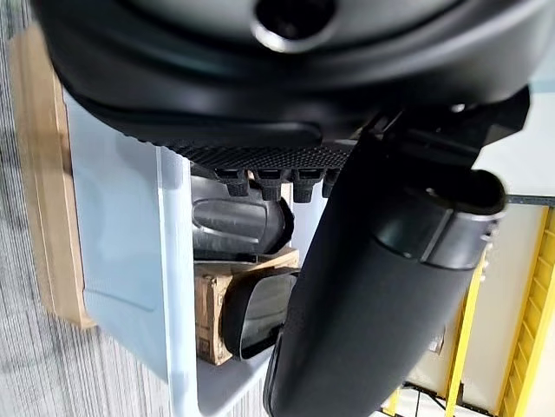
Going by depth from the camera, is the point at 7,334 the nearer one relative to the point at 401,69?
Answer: Nope
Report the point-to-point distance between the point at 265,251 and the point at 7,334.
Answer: The distance is about 54 cm.
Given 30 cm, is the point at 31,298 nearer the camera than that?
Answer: Nope
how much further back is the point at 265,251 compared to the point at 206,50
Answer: The point at 265,251 is 46 cm farther back.
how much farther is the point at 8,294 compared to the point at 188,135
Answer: 44 cm farther.
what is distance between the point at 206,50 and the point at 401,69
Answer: The distance is about 4 cm.
